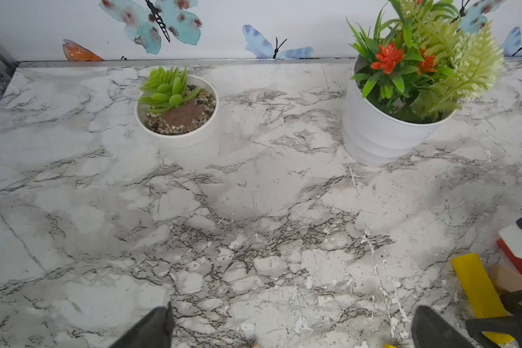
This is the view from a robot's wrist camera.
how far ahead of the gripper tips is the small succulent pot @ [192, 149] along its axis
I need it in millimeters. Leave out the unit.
213

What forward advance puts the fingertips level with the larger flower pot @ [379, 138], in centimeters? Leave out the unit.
22.4

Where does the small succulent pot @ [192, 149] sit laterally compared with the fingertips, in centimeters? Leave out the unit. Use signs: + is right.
-11.2

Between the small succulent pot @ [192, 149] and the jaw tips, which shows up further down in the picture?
the jaw tips

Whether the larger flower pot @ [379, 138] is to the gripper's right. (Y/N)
Y

